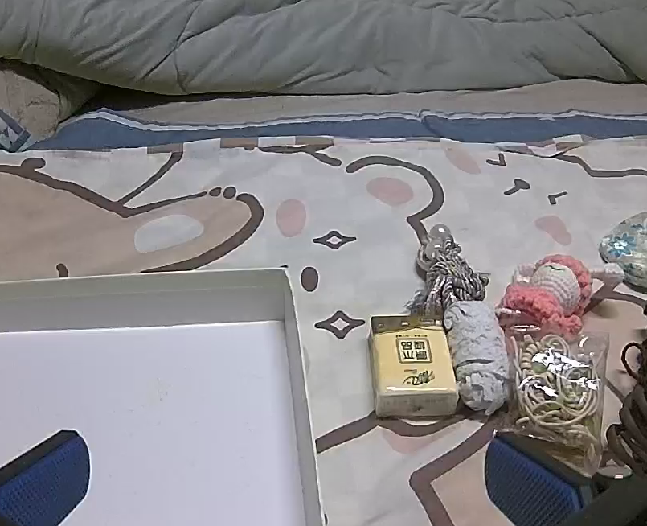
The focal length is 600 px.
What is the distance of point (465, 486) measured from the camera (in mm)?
349

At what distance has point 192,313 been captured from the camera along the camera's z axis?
450 millimetres

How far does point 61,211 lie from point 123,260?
0.10 m

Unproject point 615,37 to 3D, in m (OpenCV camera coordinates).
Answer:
(0.470, -0.364, 0.834)

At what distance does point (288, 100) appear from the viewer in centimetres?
77.8

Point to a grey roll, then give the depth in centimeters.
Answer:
(480, 359), 38.9 centimeters

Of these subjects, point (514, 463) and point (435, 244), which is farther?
point (435, 244)

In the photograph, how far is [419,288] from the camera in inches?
19.39

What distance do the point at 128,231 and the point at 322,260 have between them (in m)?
0.19

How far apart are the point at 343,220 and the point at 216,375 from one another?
0.20 meters

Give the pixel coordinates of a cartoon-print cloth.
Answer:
[209, 208]

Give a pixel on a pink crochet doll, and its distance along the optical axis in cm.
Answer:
(546, 293), 42.3 cm

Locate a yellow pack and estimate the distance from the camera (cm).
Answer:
(411, 367), 39.3 cm

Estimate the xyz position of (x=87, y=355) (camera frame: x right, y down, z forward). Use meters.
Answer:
(-0.178, 0.069, 0.424)

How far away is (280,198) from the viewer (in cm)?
57.3

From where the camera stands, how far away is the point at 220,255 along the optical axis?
0.52m

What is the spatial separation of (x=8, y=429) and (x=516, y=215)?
1.606 ft

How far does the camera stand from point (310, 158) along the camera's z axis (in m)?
0.62

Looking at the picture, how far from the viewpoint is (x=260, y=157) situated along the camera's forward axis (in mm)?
614

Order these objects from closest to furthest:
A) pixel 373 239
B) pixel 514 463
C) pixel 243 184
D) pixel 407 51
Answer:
pixel 514 463
pixel 373 239
pixel 243 184
pixel 407 51

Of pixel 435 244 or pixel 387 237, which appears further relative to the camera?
pixel 387 237

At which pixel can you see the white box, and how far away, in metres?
(104, 401), 0.394 metres

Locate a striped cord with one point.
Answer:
(450, 277)
